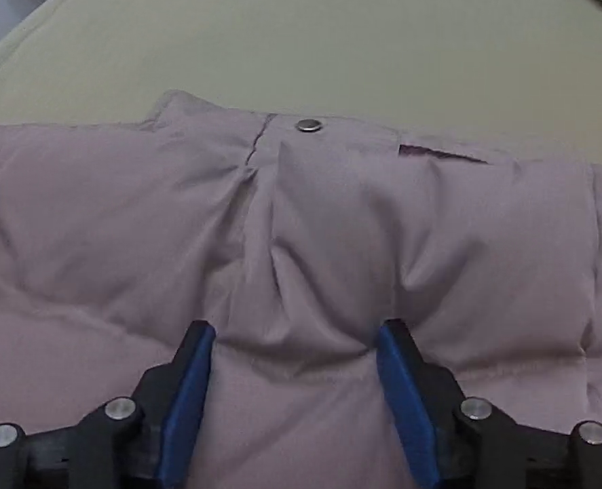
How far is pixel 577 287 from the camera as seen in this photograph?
125mm

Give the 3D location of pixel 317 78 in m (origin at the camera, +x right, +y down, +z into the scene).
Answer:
(0.014, -0.140, 0.333)

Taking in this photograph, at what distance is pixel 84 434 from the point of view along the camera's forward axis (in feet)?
0.220

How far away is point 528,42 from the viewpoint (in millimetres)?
352

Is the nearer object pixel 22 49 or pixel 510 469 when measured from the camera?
pixel 510 469

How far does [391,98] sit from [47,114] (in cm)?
34.7

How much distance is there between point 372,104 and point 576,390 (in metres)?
0.256

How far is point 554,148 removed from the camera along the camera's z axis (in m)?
0.269

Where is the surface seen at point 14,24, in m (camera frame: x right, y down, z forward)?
(-1.410, -1.064, 1.476)

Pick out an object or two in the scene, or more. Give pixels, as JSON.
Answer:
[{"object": "round metal snap button", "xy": [309, 125]}]

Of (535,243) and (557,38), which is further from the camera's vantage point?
(557,38)

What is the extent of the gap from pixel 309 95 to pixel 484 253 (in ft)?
0.752

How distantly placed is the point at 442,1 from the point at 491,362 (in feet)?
1.437

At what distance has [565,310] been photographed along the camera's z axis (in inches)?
4.83

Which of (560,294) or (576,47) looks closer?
(560,294)

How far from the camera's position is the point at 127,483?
63mm

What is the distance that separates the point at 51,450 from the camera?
66 mm

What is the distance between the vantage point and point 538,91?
1.008ft
